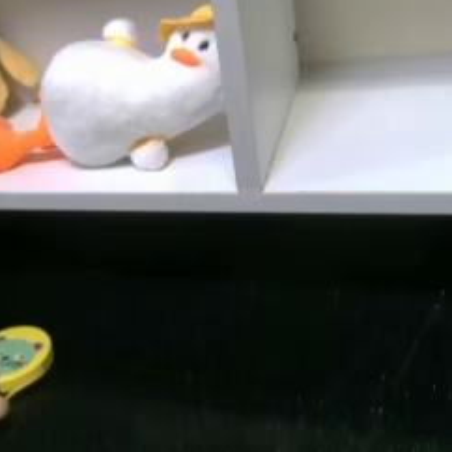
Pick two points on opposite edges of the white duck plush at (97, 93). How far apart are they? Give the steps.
True span ≈ 7.4 cm
Edge pixels: (89, 42), (108, 164)
Apparent span = sqrt((108 - 89)^2 + (164 - 42)^2) = 123 px
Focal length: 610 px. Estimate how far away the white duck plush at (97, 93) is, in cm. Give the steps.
Distance from the camera = focal length * true span / apparent span = 610 * 7.4 / 123 = 36.7 cm
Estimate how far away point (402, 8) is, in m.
0.44
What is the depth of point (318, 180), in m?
0.32
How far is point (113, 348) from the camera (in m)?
0.36
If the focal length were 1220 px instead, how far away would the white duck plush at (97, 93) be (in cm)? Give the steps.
Distance from the camera = focal length * true span / apparent span = 1220 * 7.4 / 123 = 73.4 cm
